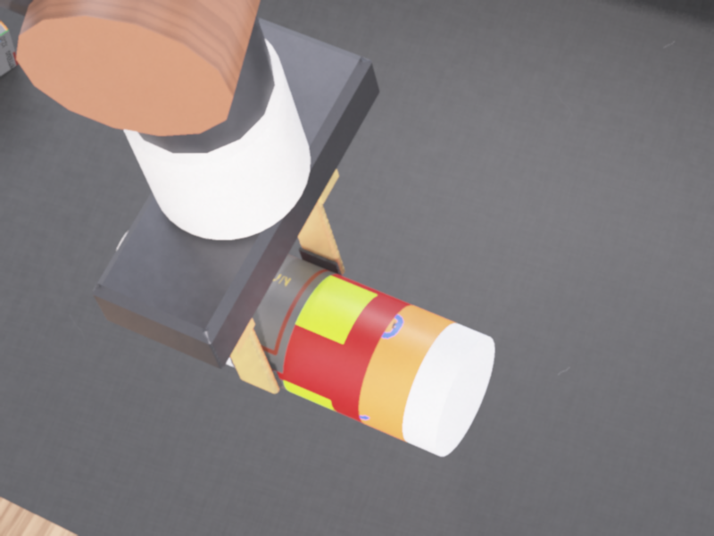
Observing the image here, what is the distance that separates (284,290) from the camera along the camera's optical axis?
1.026 meters

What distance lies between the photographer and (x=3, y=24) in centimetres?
136.0

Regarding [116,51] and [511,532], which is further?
[511,532]

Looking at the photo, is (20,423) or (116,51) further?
(20,423)

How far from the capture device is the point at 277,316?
3.355 ft

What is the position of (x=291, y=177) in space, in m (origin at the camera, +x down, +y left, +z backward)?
(-0.033, 0.024, -0.900)

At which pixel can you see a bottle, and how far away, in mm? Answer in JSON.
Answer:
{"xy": [372, 355], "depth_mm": 1009}

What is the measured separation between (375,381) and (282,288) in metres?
0.056

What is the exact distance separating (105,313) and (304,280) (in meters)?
0.124

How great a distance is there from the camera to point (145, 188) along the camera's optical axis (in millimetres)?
1355

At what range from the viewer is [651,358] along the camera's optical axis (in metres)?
1.303

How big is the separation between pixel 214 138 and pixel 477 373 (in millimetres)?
217

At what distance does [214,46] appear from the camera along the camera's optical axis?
2.544 feet

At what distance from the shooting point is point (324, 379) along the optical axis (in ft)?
3.341

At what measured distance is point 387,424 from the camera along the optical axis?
3.333 feet

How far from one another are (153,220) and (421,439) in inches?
6.29

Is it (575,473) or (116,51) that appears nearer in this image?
(116,51)

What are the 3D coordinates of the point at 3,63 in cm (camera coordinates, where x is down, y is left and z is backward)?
(-11.3, 19.5, -138.0)
